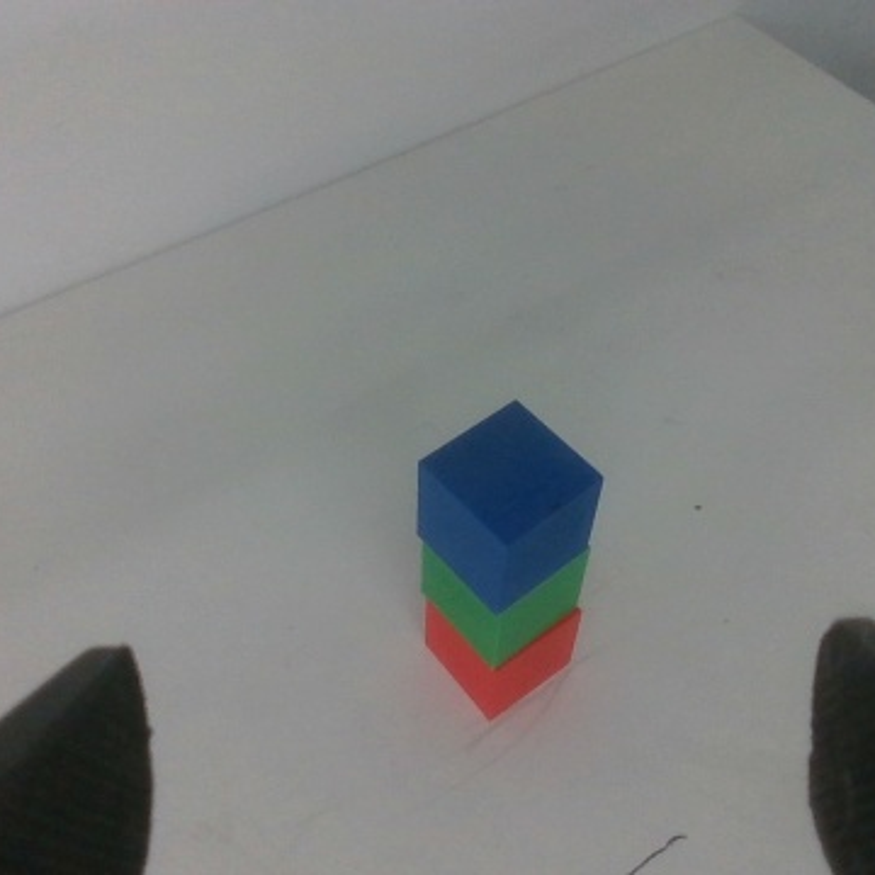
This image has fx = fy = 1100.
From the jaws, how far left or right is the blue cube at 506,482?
0.6 in to the right
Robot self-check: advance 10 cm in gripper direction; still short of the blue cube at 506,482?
Yes
